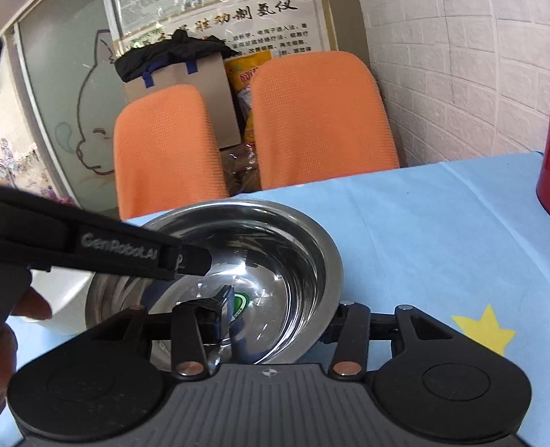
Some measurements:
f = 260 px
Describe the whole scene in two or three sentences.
A black gripper reaches over a table with a light blue covering, next to a shiny metal bowl, and a yellow star shape shows on the right. Two orange chair backs stand behind the table, with a cardboard box and some dark fabric beyond them. In the background are a white brick-patterned wall and a panel with Chinese writing.

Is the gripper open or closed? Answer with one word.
Open

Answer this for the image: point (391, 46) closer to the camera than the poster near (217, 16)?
Yes

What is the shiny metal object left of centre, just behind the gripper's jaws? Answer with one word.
Bowl

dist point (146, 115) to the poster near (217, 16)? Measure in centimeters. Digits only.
60.1

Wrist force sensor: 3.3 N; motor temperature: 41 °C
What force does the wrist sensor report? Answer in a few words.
3.3 N

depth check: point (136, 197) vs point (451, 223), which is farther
point (136, 197)

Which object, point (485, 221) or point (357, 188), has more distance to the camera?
point (357, 188)

